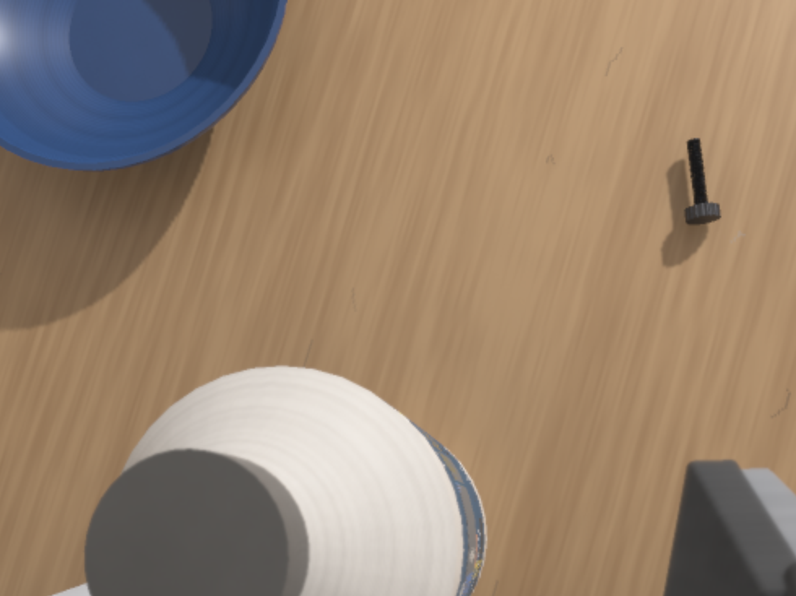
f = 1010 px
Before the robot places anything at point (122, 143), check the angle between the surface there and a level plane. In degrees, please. 39
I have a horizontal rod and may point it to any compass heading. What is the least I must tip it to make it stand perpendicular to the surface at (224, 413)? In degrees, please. 33
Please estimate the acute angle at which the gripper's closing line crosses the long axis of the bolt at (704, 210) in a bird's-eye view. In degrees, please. 87
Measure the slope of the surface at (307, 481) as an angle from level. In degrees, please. 57
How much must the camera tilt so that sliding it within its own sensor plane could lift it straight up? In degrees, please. 76
